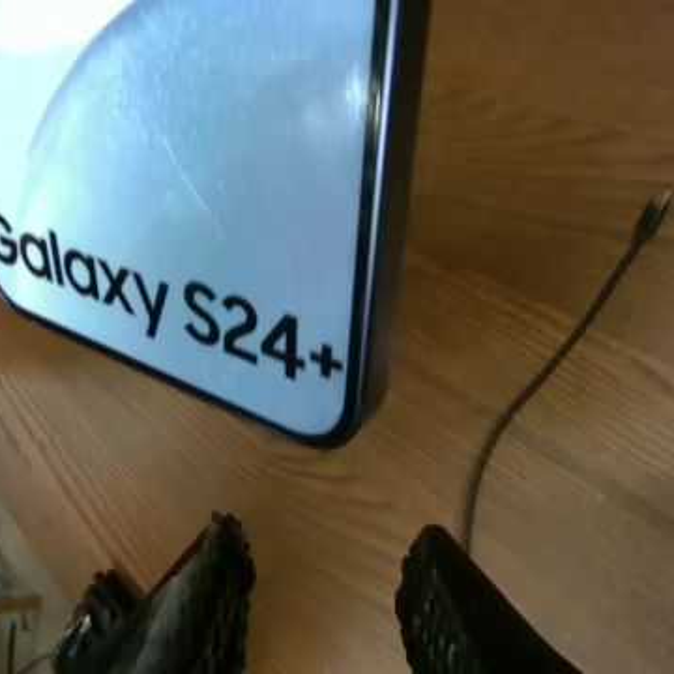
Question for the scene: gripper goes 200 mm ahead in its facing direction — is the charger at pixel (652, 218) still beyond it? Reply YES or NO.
YES
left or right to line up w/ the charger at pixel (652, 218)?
right
